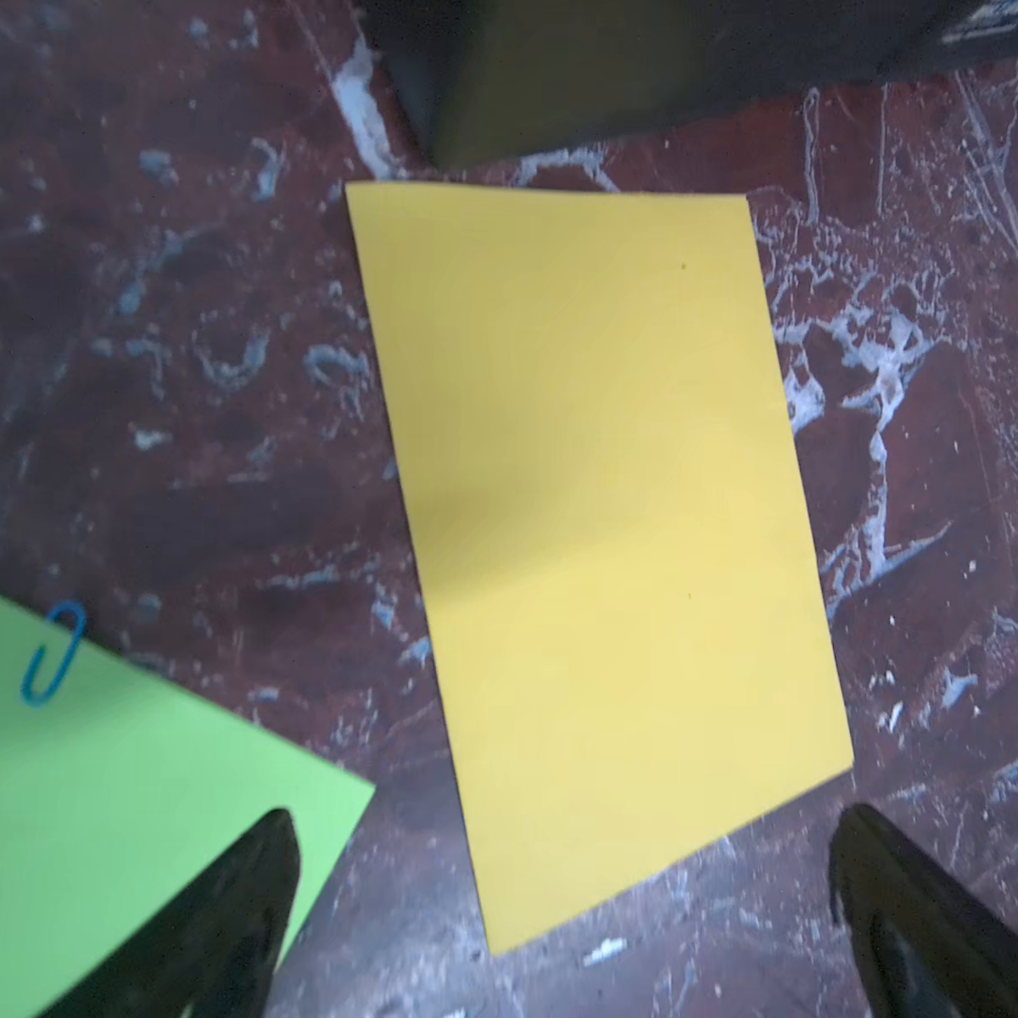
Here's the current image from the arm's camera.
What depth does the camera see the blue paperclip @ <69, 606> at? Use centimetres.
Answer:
The camera is 13.1 centimetres from the blue paperclip @ <69, 606>.
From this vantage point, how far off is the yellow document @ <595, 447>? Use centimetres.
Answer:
Maybe 18.8 centimetres.
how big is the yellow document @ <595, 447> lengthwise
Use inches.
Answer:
It measures roughly 8.3 inches.
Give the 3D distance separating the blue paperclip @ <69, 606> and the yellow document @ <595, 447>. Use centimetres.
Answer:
14.2 centimetres
